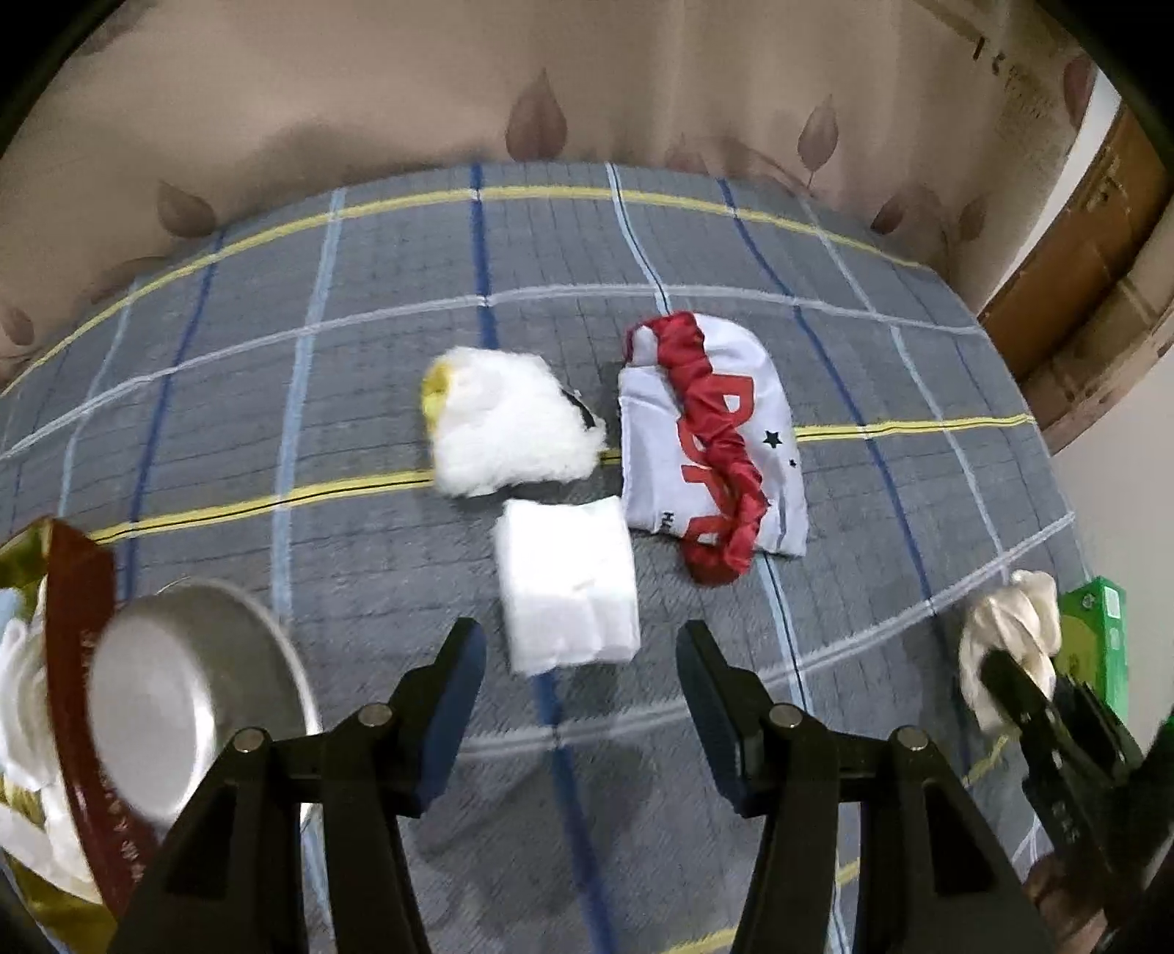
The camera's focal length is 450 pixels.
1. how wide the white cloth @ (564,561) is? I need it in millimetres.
48
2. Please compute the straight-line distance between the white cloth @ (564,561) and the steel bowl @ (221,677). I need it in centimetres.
15.3
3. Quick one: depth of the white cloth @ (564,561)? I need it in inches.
6.3
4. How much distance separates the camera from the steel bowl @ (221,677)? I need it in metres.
0.132
